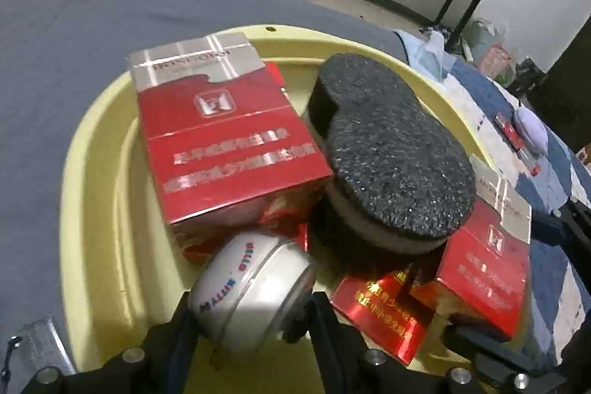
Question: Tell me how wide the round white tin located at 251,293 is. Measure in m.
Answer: About 0.045 metres

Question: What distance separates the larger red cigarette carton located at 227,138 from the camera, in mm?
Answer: About 96 millimetres

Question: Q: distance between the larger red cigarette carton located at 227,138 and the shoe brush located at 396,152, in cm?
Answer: About 6.7 centimetres

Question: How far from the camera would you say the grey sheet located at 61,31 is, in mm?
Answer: About 189 millimetres

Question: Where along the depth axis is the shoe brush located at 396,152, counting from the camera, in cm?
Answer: About 10.7 centimetres

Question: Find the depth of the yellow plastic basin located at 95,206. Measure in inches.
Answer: About 4.7 inches

